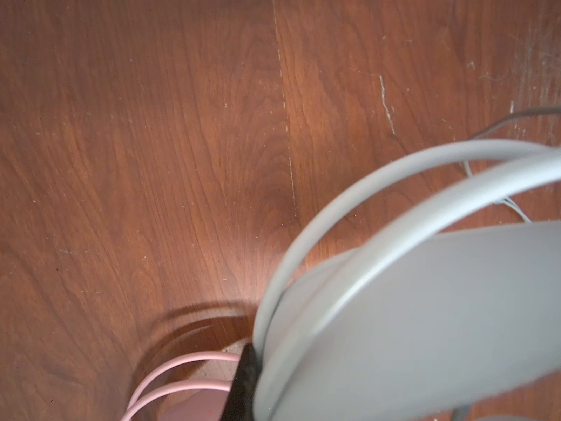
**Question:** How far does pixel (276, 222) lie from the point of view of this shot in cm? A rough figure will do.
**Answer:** About 23 cm.

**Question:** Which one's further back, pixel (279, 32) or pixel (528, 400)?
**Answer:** Pixel (528, 400).

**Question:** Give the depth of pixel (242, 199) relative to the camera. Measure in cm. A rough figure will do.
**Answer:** About 22 cm.

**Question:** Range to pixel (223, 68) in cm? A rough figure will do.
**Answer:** About 20 cm.

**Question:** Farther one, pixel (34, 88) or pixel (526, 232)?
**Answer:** Pixel (34, 88).

